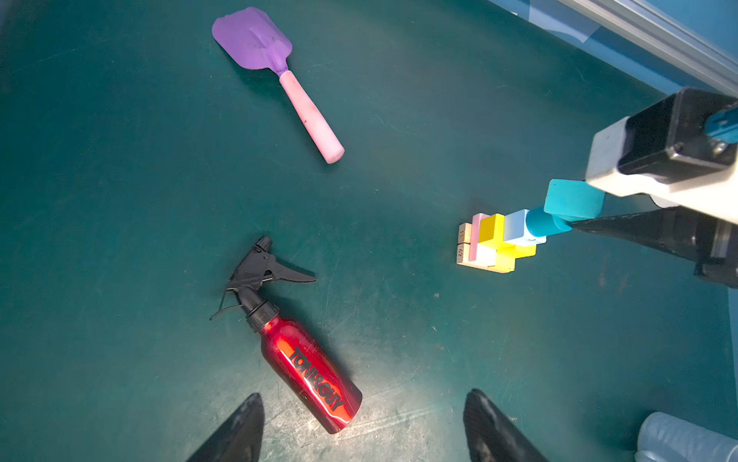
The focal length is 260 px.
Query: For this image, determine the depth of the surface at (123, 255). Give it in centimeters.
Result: 25.4 cm
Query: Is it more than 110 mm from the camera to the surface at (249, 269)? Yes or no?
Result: yes
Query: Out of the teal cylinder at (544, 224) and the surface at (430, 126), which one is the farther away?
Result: the surface at (430, 126)
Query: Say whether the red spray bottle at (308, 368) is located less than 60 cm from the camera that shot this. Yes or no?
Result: yes
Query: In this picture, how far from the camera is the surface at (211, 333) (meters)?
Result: 0.266 m
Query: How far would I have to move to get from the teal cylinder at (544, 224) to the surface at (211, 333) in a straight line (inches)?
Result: 13.9 in
